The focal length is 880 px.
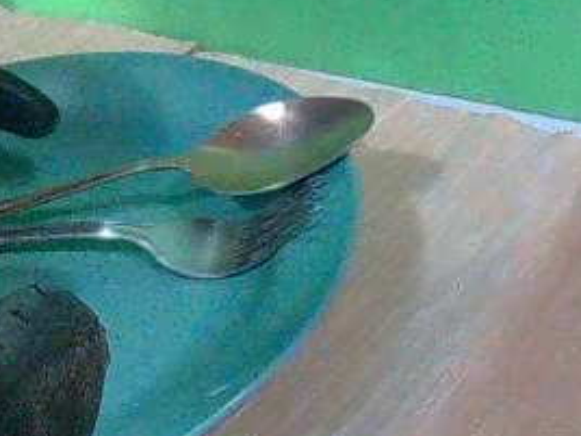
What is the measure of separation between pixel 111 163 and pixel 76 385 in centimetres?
25.5

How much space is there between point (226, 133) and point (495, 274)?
10.1cm

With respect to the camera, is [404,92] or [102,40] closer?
[404,92]

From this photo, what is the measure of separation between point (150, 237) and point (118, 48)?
18.4 cm

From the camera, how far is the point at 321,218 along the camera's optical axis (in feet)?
0.89

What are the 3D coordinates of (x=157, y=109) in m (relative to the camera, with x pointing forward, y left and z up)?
(0.347, 0.052, 0.042)

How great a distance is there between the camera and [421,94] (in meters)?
0.38

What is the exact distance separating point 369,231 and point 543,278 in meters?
0.06

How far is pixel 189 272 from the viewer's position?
283 mm

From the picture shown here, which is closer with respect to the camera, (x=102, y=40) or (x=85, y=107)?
(x=85, y=107)

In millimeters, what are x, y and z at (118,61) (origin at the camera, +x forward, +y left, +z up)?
(358, 69, 62)

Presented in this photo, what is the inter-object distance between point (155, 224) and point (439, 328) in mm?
102

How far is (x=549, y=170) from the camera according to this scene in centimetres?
32.5

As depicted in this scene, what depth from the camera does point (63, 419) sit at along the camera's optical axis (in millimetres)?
88

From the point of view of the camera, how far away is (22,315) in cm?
8.9

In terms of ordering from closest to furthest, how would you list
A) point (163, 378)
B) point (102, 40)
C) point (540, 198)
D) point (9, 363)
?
point (9, 363) → point (163, 378) → point (540, 198) → point (102, 40)

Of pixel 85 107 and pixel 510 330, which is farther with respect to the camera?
pixel 85 107

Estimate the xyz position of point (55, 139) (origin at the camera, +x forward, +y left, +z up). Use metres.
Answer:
(0.347, 0.091, 0.030)

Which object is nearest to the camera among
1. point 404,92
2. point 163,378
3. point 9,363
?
point 9,363

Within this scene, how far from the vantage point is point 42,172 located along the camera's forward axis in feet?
1.11

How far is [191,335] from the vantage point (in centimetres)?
26.4

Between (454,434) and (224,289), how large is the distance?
83mm

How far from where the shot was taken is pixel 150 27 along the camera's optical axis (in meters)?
0.45
